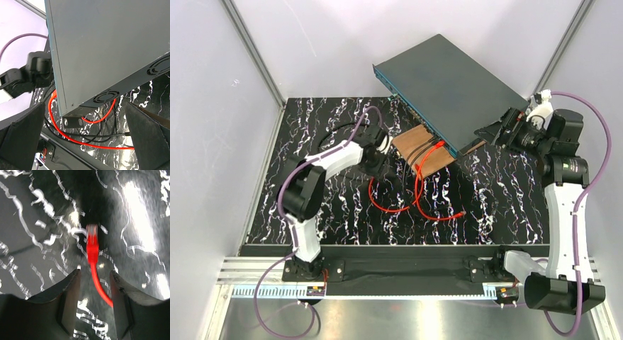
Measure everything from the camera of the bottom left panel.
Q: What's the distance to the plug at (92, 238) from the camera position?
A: ~5.9 in
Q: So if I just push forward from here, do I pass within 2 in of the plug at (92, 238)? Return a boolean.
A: True
